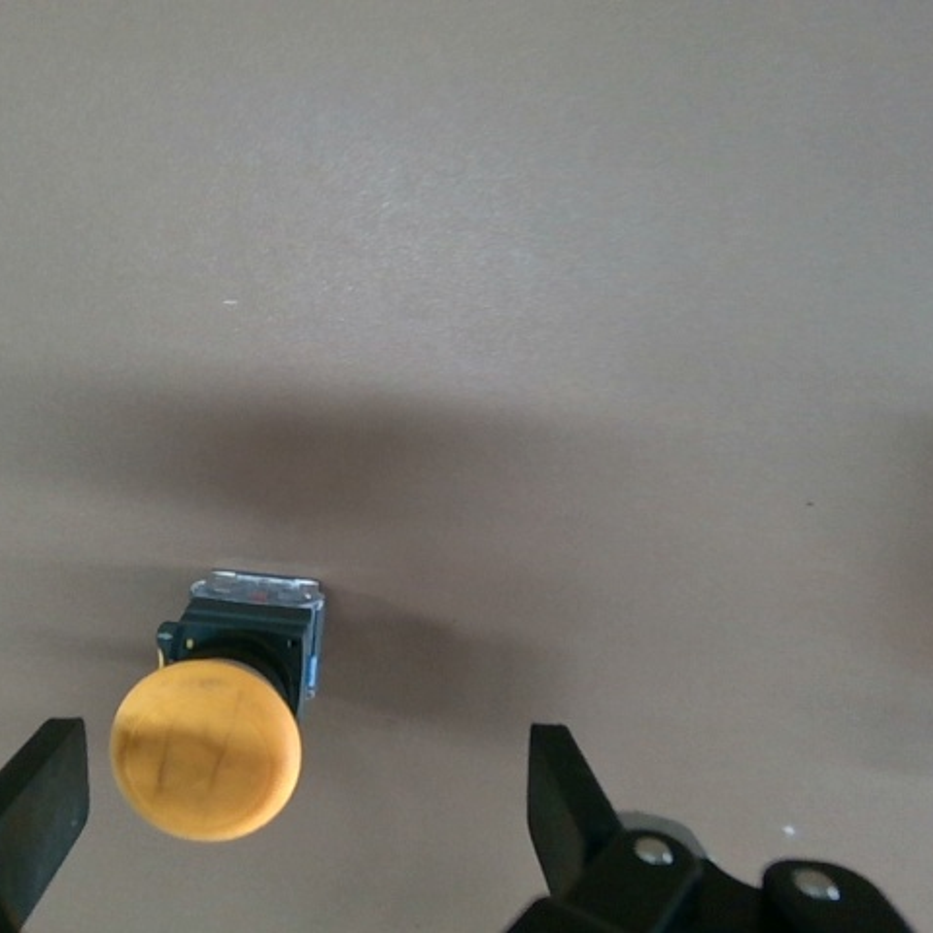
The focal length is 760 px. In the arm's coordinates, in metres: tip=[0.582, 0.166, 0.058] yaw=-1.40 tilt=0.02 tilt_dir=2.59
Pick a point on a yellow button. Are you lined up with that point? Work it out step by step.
Yellow button: at (207, 753)
Going straight down, the gripper lands at: (315, 743)
Offset right in the image ≈ -0.020 m
Offset up in the image ≈ 0.007 m
Image right, in the arm's axes = (cos(yaw), sin(yaw)) = (cos(-1.40), sin(-1.40)) = (0.170, -0.985)
Image up, in the arm's axes = (-sin(yaw), cos(yaw)) = (0.985, 0.170)
Move = offset right × image right + offset up × image up = -0.020 × (0.170, -0.985) + 0.007 × (0.985, 0.170) = (0.003, 0.021) m
Target = tip + move = (0.582, 0.166) + (0.003, 0.021) = (0.585, 0.187) m
Length of the move = √(0.003² + 0.021²) = 0.021 m
Lined up (within 0.02 m)? 0.021 ≥ 0.02, so no
